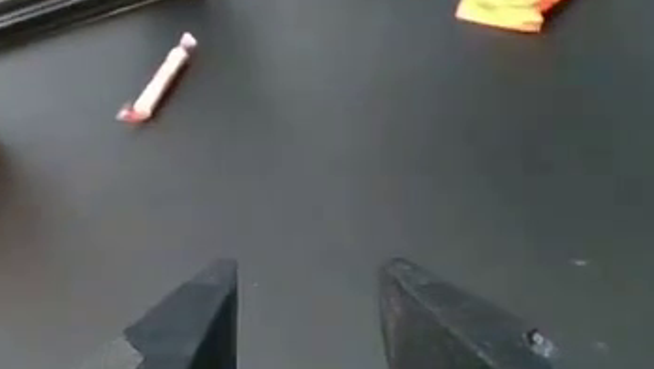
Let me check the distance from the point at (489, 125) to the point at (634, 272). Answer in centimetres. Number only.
10.6
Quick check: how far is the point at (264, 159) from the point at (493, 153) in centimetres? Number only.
12.5
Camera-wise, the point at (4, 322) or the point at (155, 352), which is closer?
point at (155, 352)
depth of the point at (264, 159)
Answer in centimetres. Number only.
35.3
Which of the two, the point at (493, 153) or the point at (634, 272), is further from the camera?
point at (493, 153)
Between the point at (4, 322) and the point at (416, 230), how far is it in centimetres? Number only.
22.0
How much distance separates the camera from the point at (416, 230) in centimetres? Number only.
29.9
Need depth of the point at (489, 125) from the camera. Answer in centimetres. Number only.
33.7
